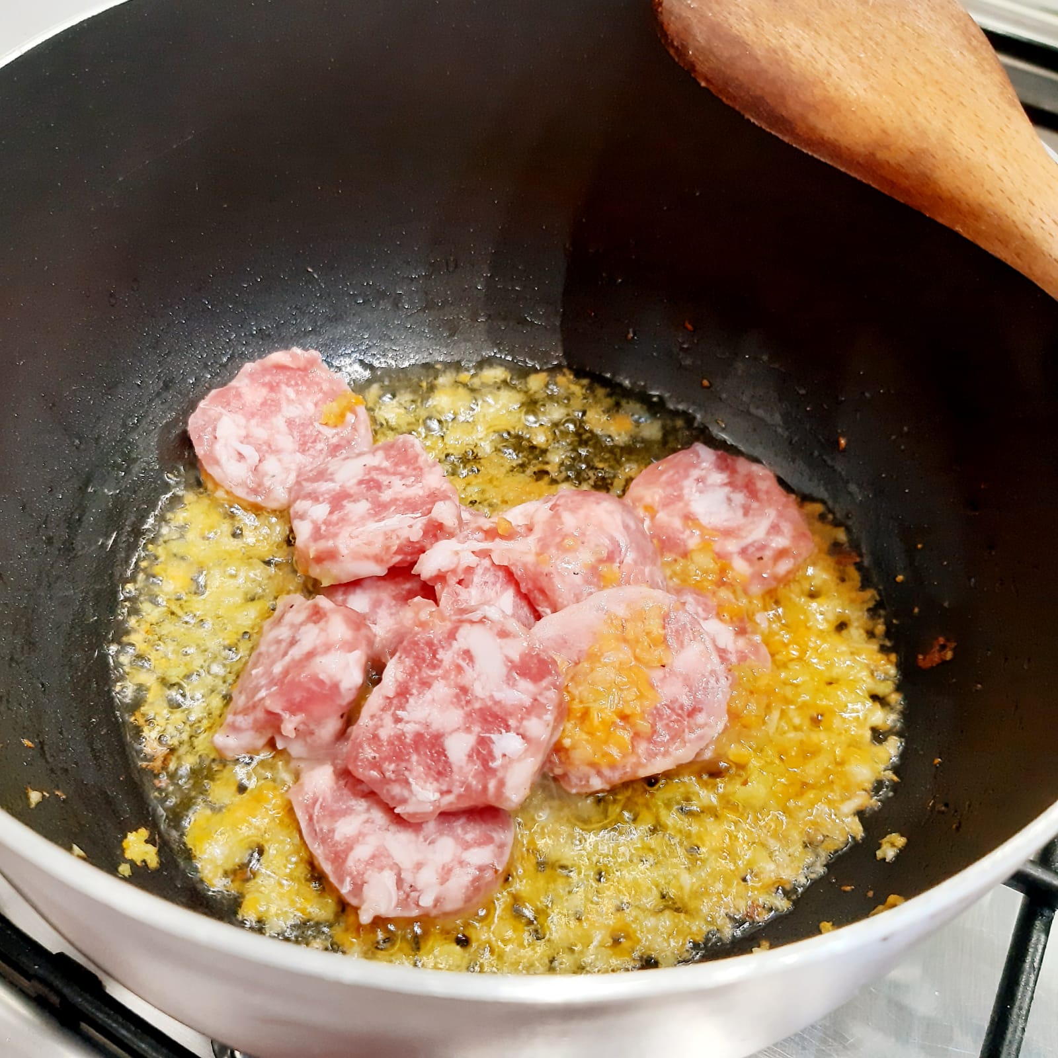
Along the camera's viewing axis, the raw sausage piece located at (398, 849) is 9.3 inches out.
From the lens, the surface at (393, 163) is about 11.6 inches away.
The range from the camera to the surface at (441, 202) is 11.9 inches.
